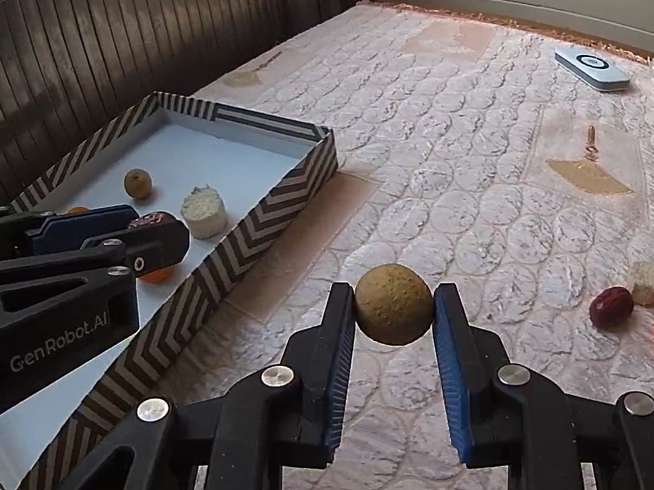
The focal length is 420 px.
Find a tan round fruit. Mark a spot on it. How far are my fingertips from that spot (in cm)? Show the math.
Where the fingertips would meet: at (388, 307), depth ≈ 12.9 cm
Tan round fruit: at (395, 304), depth ≈ 11.0 cm
Ahead = object depth - fingertip depth = 11.0 - 12.9 = -1.9 cm
Right of the fingertips ≈ 0.2 cm
Down from the fingertips ≈ -0.6 cm
Total distance = √(ahead² + right² + down²) = √((-1.9)² + 0.2² + (-0.6)²) = 2.0 cm
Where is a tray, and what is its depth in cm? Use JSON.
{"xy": [268, 165], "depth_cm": 32.5}
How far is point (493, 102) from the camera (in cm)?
39.5
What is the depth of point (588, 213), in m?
0.276
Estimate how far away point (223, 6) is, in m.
0.575
